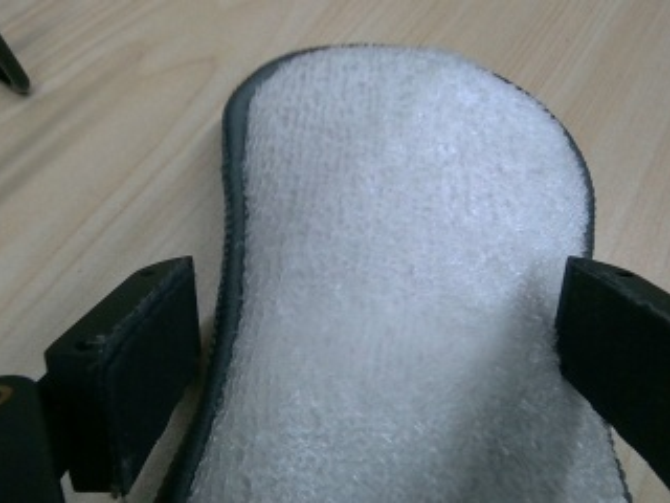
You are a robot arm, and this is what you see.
Estimate the distance from the camera to the insole at <396, 210>. Give it in inches. Number only. Answer: 4
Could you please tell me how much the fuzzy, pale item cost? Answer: I'm sorry, but I can't tell its price from the photo.
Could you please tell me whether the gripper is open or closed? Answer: The gripper is open.
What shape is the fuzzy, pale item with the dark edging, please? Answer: It is a long, flat shape with a rounded end and gently curving sides.
Is the surface at <151, 145> at a shallower depth than the surface at <405, 24>? Answer yes or no. Answer: Yes
